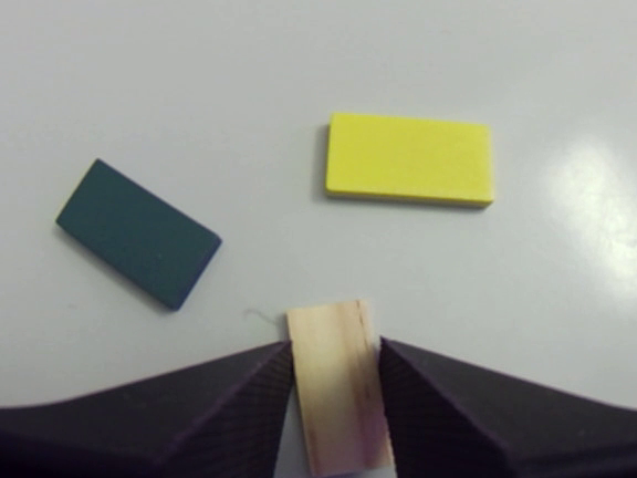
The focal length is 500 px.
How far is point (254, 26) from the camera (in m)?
0.14
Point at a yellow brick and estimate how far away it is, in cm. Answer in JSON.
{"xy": [400, 158], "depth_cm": 12.3}
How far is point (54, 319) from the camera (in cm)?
11.7
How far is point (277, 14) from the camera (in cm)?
14.0
